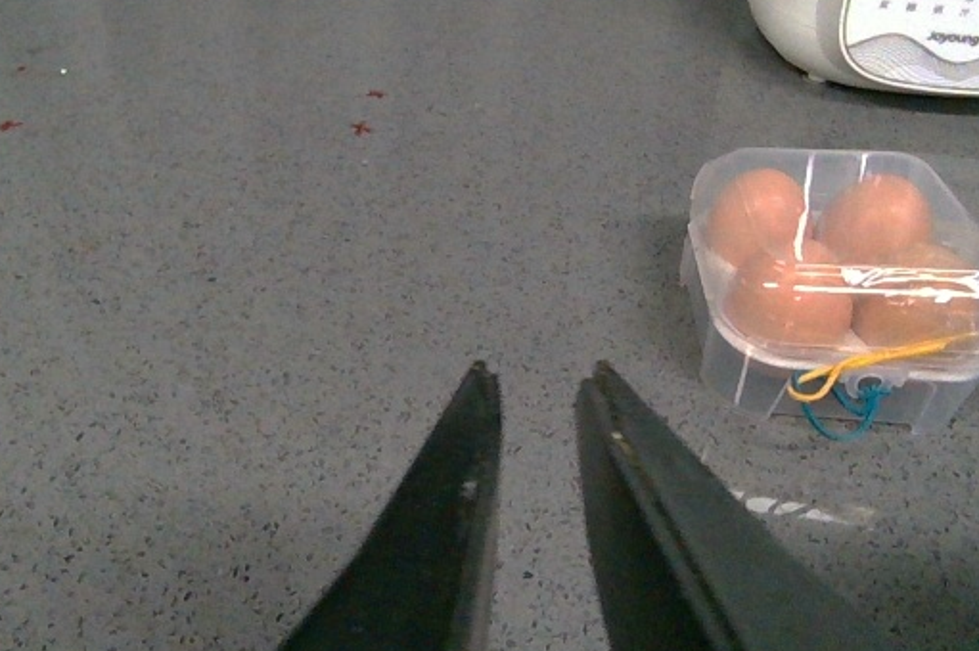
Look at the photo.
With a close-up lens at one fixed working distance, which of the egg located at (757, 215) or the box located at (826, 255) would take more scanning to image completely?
the box
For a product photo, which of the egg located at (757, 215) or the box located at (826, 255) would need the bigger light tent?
the box
